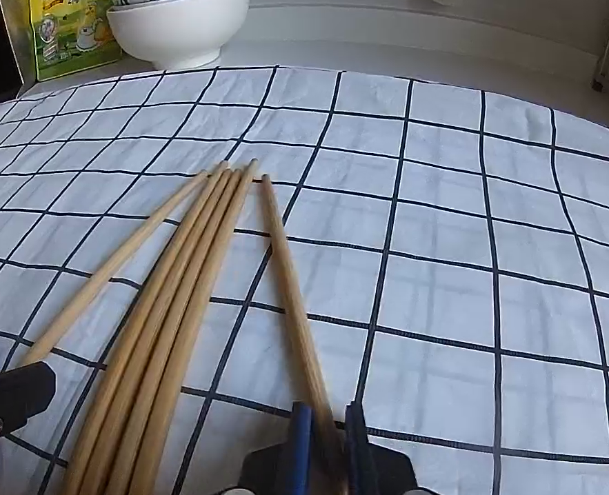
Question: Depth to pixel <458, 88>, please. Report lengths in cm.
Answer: 25.0 centimetres

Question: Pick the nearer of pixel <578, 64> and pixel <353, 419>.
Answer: Pixel <353, 419>

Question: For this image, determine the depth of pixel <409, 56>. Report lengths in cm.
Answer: 38.2 centimetres

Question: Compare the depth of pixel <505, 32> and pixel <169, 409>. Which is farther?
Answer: Pixel <505, 32>

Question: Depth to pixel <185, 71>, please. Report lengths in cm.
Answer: 30.4 centimetres

